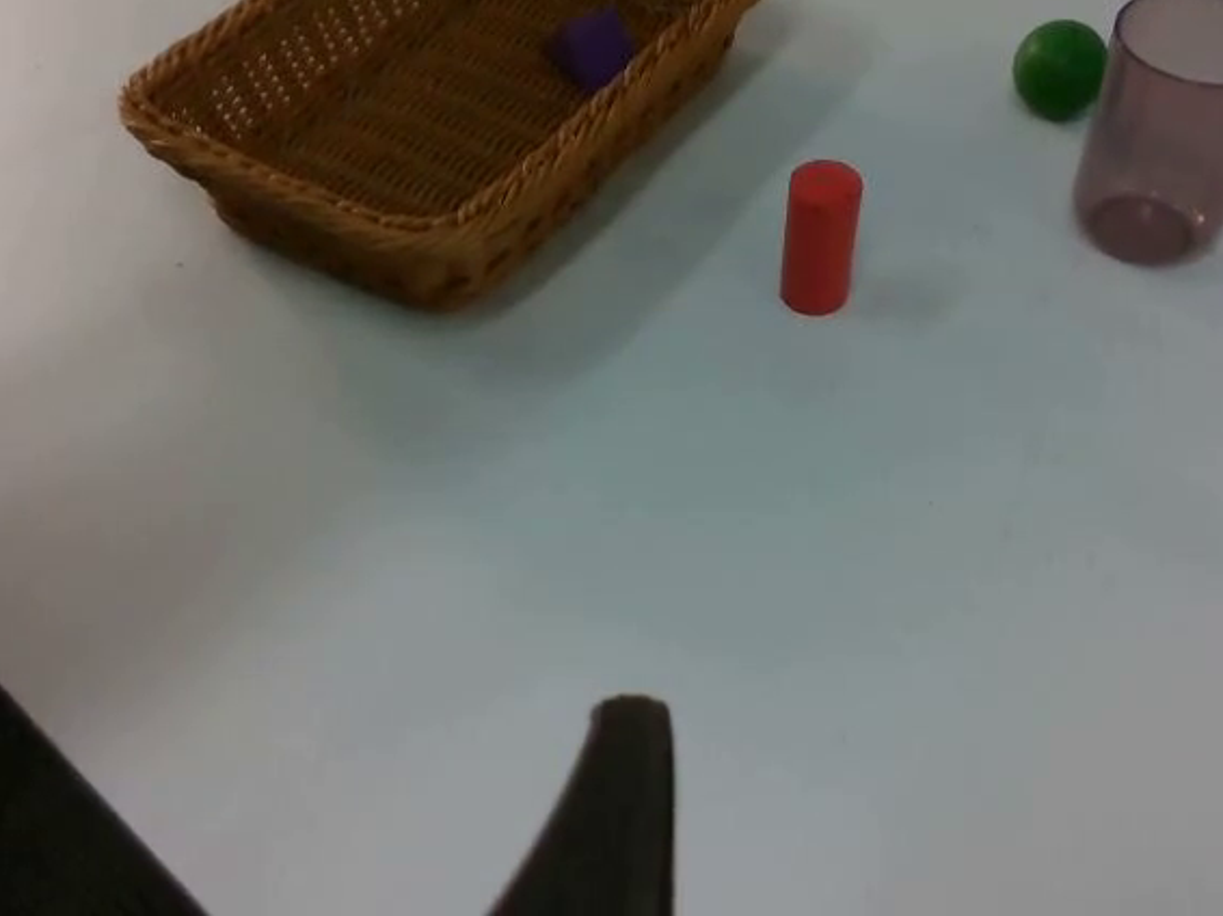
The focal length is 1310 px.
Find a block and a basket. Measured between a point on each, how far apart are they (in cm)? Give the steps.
Block: pixel (593, 44), depth ≈ 64.4 cm
Basket: pixel (316, 212), depth ≈ 51.4 cm
Difference across the image ≈ 14.8 cm
Depth difference = 64.4 − 51.4 = 13.0 cm
Total distance = √(difference across the image² + depth difference²) = √(14.8² + 13.0²) = 19.7 cm
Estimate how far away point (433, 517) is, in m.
0.496
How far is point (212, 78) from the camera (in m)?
0.604
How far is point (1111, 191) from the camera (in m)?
0.557
